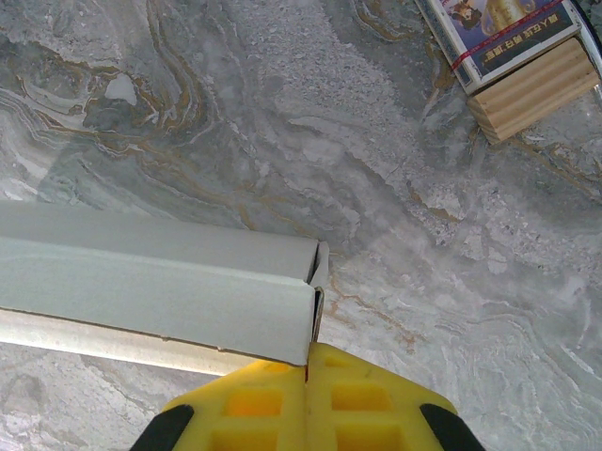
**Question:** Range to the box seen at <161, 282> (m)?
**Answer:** approximately 0.100 m

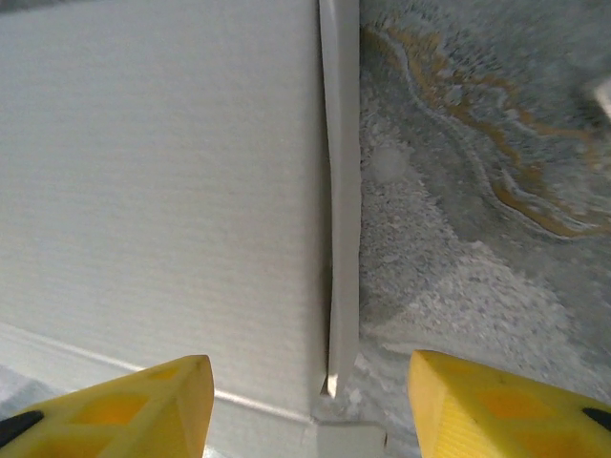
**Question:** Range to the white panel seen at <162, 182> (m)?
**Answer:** approximately 0.125 m

